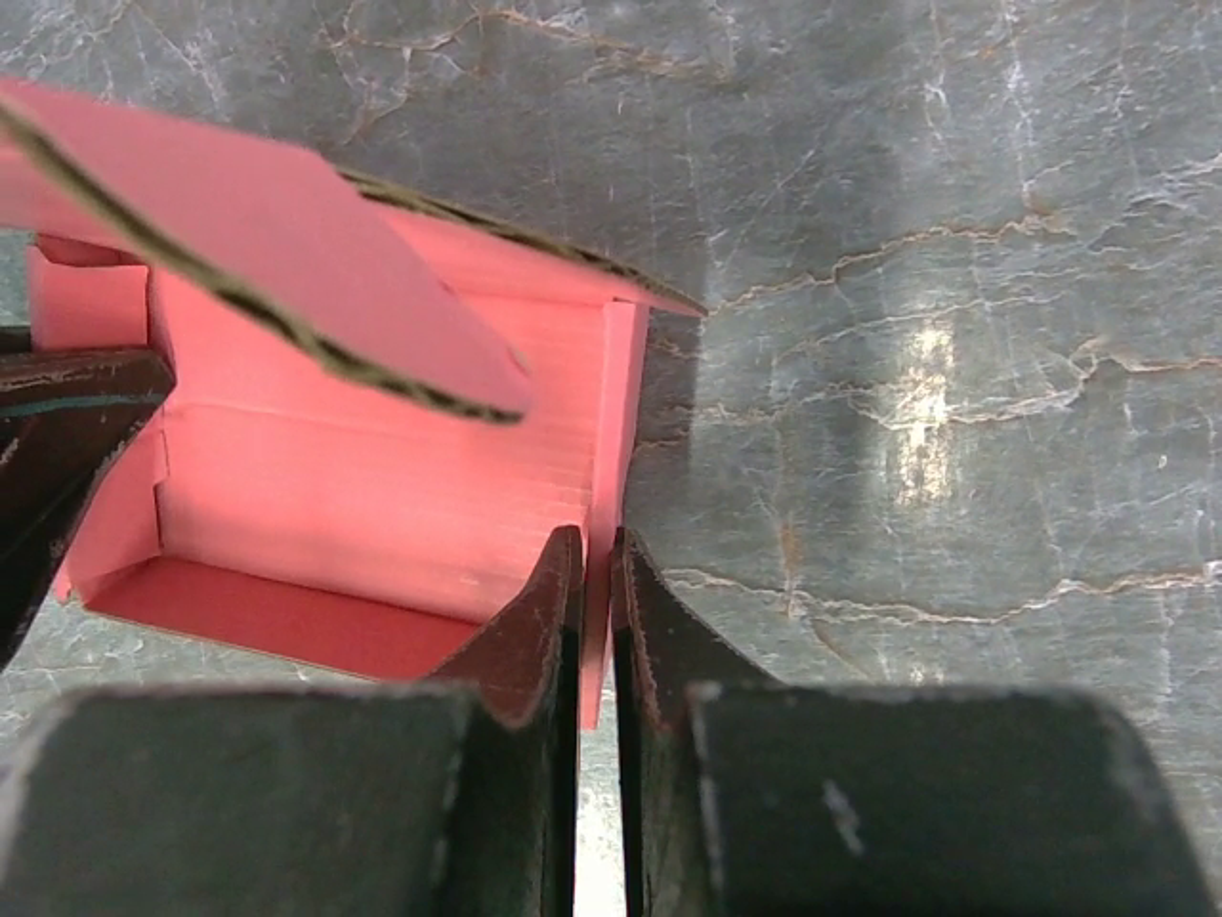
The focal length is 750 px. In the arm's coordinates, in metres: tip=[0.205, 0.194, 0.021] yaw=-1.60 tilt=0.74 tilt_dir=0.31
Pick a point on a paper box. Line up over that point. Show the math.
Paper box: at (319, 396)
Going straight down, the gripper lands at: (596, 551)
Gap right in the picture ≈ -0.068 m
Gap up in the picture ≈ 0.028 m
Picture right, in the arm's axes = (cos(yaw), sin(yaw)) = (cos(-1.60), sin(-1.60)) = (-0.029, -1.000)
Picture up, in the arm's axes = (-sin(yaw), cos(yaw)) = (1.000, -0.029)
Move = gap right * picture right + gap up * picture up = -0.068 * (-0.029, -1.000) + 0.028 * (1.000, -0.029) = (0.030, 0.067) m
Goal = tip + move = (0.205, 0.194) + (0.030, 0.067) = (0.235, 0.261) m
Length of the move = sqrt(0.030^2 + 0.067^2) = 0.073 m
Lined up already (within 0.02 m)? 0.073 >= 0.02, so no
